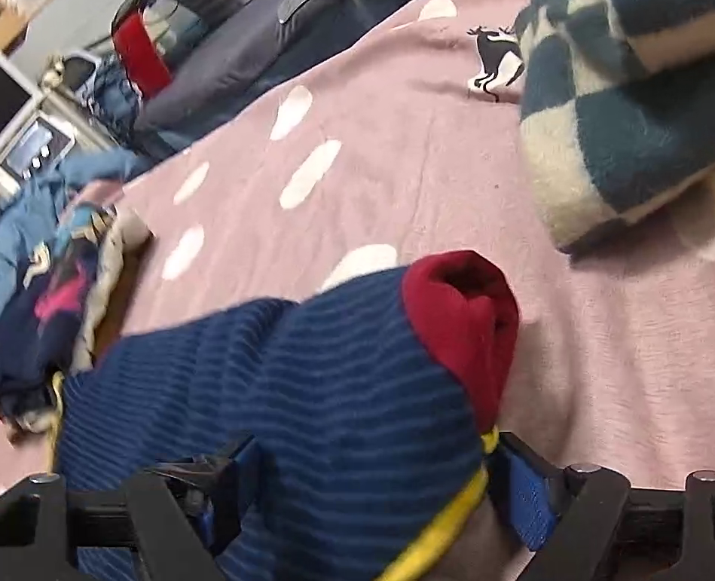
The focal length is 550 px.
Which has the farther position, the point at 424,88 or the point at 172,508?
the point at 424,88

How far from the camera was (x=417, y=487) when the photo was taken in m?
0.120

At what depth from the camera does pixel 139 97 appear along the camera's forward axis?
207.1 centimetres

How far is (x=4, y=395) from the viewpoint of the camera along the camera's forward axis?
0.551 meters

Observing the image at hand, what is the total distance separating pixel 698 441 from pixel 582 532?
0.061 m

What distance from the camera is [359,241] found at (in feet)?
1.050

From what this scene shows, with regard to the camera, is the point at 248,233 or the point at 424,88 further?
the point at 248,233

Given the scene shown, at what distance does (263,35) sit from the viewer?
1195 millimetres

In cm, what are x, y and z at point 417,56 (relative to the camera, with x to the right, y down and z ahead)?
(4.8, -19.2, 43.2)

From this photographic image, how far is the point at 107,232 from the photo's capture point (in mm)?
627

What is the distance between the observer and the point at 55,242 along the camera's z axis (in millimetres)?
630

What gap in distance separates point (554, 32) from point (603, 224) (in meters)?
0.099

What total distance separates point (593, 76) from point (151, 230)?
67.7 centimetres

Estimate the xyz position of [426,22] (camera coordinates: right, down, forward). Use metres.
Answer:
(0.057, -0.228, 0.439)

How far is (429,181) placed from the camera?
300 millimetres

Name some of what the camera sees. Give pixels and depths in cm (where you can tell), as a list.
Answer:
- navy garment [297, 387]
- pink bedspread [712, 380]: 11.4 cm
- red cuff [467, 304]

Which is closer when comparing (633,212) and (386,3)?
(633,212)

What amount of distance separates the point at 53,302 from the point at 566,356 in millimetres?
556
